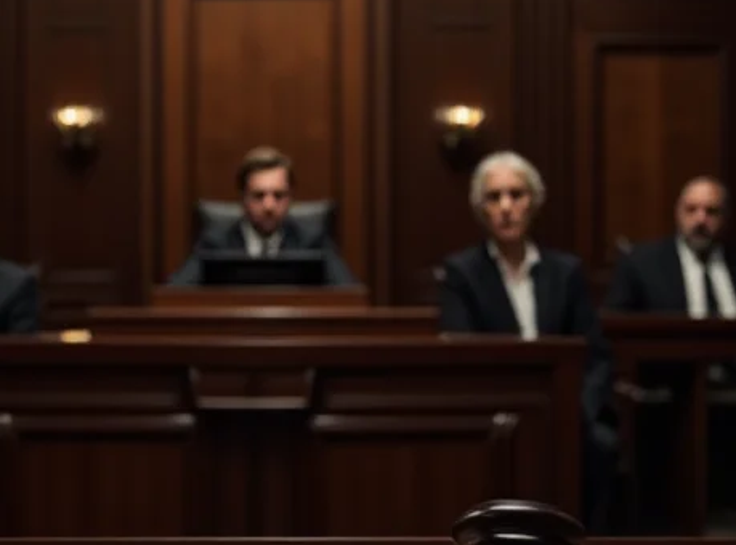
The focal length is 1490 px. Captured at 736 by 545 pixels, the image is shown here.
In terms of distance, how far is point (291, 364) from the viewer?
12.7 ft

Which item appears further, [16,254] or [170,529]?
[16,254]

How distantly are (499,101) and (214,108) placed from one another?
1.59 m

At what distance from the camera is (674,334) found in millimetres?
5065

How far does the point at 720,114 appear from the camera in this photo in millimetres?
8542

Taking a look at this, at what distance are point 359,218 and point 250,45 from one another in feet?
3.79

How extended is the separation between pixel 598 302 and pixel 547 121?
3.43 feet

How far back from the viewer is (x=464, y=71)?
8285mm

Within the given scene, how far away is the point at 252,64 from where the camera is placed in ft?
27.6

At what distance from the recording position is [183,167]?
331 inches

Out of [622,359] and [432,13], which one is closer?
[622,359]

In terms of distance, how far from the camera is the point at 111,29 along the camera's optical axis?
26.8ft

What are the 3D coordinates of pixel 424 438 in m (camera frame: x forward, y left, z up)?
(3.85, -0.15, -0.43)

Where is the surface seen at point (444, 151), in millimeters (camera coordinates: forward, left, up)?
(8227, -419, 661)

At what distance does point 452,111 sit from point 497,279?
10.6 feet

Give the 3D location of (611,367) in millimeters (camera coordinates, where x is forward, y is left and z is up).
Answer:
(4915, -794, -313)

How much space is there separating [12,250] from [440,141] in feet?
7.99

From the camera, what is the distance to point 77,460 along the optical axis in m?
3.79

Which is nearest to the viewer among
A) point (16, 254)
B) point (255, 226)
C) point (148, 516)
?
point (148, 516)

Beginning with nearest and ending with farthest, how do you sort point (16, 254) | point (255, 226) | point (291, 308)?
point (291, 308) → point (255, 226) → point (16, 254)

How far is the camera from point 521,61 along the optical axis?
27.4ft

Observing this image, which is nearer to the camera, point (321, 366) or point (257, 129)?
point (321, 366)

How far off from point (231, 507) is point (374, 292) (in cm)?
447
